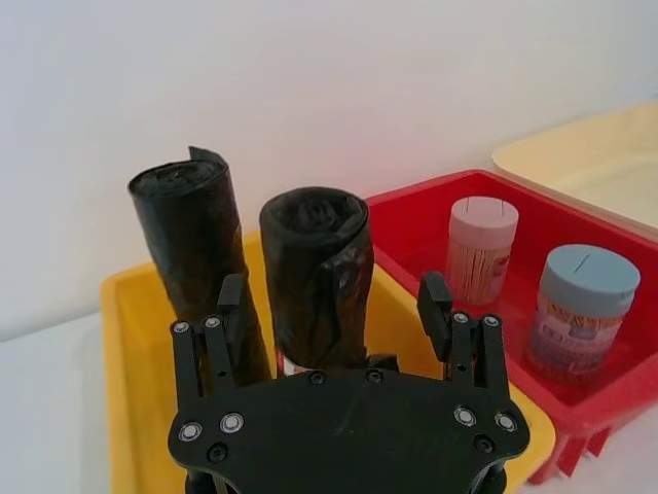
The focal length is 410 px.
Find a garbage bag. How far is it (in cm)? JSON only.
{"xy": [314, 241], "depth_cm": 14.0}
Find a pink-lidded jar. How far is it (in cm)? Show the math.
Location: (481, 247)
Endpoints: (469, 304), (487, 196)
Size in pixels = √((487 − 469)² + (304 − 196)²) = 109 px
Actual size ≈ 8.9 cm
Distance from the camera = focal length × actual size / size in pixels = 410 × 8.9 / 109 = 33.5 cm
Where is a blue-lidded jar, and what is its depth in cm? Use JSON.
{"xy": [581, 309], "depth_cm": 23.7}
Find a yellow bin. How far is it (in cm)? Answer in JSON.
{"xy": [122, 339], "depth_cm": 24.9}
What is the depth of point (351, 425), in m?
0.10
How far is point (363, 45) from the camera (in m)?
0.38
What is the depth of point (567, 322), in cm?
24.6
